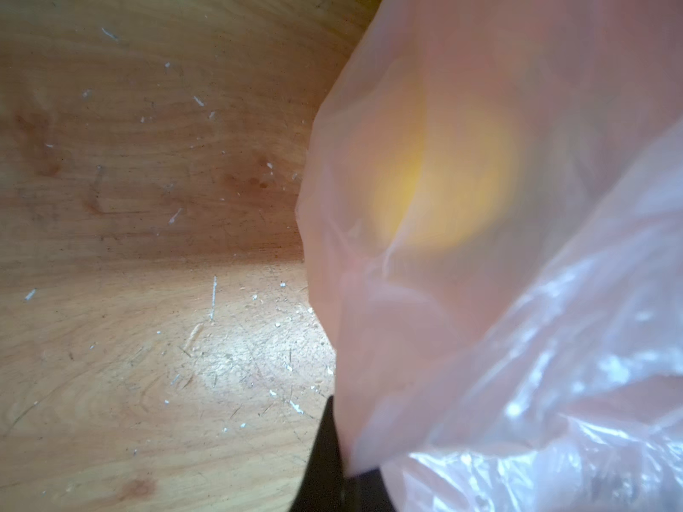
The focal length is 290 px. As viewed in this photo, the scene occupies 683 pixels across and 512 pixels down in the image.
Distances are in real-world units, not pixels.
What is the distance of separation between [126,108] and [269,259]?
9.2 cm

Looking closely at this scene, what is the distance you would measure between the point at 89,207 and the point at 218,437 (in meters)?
0.133

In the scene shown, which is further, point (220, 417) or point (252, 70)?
point (220, 417)

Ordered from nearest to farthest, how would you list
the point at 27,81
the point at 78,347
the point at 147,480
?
the point at 27,81 < the point at 78,347 < the point at 147,480

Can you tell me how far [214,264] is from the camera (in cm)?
15.2

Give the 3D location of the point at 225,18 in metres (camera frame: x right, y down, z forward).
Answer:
(-0.056, -0.107, 0.134)

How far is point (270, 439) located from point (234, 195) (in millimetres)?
140

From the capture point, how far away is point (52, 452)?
141 millimetres

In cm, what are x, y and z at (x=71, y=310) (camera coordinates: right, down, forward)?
(-12.5, 2.4, 13.4)

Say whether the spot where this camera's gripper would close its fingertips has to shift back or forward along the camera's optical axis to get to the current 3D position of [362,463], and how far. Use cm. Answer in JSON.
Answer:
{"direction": "back", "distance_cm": 2.8}

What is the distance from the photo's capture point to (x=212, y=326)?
15.7 cm

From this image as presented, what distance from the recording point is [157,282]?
0.144 meters

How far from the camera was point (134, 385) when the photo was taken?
0.488ft

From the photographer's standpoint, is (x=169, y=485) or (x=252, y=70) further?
(x=169, y=485)

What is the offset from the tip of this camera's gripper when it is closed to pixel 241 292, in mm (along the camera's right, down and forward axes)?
(-54, -29, 64)

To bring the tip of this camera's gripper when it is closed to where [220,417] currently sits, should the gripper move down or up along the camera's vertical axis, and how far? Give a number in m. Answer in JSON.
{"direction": "down", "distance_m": 0.039}

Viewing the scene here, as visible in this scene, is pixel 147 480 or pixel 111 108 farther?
pixel 147 480

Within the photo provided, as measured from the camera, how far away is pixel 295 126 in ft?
0.504

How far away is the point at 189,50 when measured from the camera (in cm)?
13.1

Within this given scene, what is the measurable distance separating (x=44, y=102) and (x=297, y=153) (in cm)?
10.8

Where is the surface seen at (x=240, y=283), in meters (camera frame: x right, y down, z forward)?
(-0.055, 0.014, 0.158)

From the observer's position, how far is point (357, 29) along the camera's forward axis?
15.5cm

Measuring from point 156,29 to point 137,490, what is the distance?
0.716 feet

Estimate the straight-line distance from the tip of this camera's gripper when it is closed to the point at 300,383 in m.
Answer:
0.093

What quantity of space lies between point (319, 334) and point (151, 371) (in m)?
0.091

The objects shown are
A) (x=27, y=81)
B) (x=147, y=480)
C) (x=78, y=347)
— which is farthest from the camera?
(x=147, y=480)

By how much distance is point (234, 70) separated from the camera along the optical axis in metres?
0.139
